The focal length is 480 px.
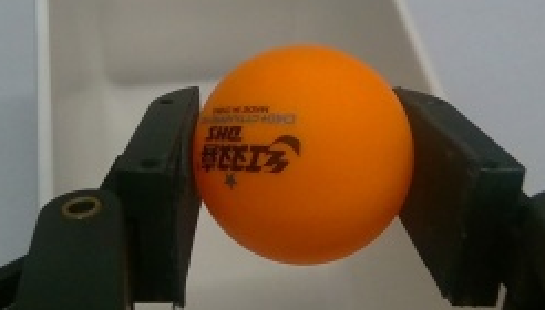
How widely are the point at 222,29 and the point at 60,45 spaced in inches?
3.35

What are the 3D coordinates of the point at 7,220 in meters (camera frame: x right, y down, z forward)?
(-0.105, 0.026, 0.187)

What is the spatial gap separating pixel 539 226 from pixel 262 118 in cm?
4.1

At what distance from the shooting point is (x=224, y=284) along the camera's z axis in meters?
0.189

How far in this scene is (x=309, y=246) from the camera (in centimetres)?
7.3

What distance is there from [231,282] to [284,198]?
13.0 centimetres

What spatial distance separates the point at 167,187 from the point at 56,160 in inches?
1.83

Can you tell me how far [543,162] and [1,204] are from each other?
243 mm

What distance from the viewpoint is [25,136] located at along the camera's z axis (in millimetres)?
202

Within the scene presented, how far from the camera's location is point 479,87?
0.251m

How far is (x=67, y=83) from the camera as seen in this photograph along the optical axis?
0.451 feet

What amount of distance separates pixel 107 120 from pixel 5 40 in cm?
7.1

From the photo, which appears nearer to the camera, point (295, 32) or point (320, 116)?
point (320, 116)

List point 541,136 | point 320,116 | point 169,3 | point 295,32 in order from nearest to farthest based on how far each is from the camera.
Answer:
point 320,116
point 169,3
point 295,32
point 541,136

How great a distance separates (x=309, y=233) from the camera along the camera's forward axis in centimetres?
7.1

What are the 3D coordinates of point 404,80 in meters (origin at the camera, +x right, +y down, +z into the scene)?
(0.037, -0.021, 0.135)

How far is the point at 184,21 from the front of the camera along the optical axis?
7.72 inches

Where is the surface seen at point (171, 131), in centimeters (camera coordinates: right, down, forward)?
(-1.8, -0.4, 8.4)

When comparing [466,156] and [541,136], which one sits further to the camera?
[541,136]

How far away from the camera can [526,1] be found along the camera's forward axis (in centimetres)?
28.4

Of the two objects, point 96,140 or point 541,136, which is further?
point 541,136

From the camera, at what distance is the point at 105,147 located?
0.659 ft

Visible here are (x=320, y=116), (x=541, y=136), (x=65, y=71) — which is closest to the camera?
(x=320, y=116)
